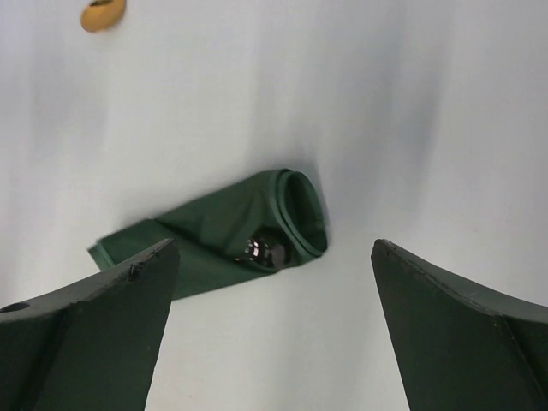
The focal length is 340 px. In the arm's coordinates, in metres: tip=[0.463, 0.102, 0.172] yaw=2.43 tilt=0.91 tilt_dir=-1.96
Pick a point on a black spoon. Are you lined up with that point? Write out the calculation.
Black spoon: at (265, 249)
Going straight down, the gripper lands at: (345, 219)
Error right in the picture ≈ -0.066 m
Error up in the picture ≈ -0.025 m
Picture right, in the arm's axes = (cos(yaw), sin(yaw)) = (cos(2.43), sin(2.43)) = (-0.757, 0.653)
Picture up, in the arm's axes = (-sin(yaw), cos(yaw)) = (-0.653, -0.757)
Move = error right × picture right + error up × picture up = -0.066 × (-0.757, 0.653) + (-0.025) × (-0.653, -0.757) = (0.066, -0.024) m
Target = tip + move = (0.463, 0.102) + (0.066, -0.024) = (0.529, 0.078) m
Length of the move = √(0.066² + (-0.024)²) = 0.070 m
Lined up (within 0.02 m)? 0.070 ≥ 0.02, so no
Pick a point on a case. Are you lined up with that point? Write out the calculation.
Case: at (214, 227)
Going straight down, the gripper lands at: (345, 219)
Error right in the picture ≈ -0.127 m
Error up in the picture ≈ -0.009 m
Picture right, in the arm's axes = (cos(yaw), sin(yaw)) = (cos(2.43), sin(2.43)) = (-0.757, 0.653)
Picture up, in the arm's axes = (-sin(yaw), cos(yaw)) = (-0.653, -0.757)
Move = error right × picture right + error up × picture up = -0.127 × (-0.757, 0.653) + (-0.009) × (-0.653, -0.757) = (0.102, -0.076) m
Target = tip + move = (0.463, 0.102) + (0.102, -0.076) = (0.565, 0.026) m
Length of the move = √(0.102² + (-0.076)²) = 0.127 m
Lined up (within 0.02 m)? 0.127 ≥ 0.02, so no
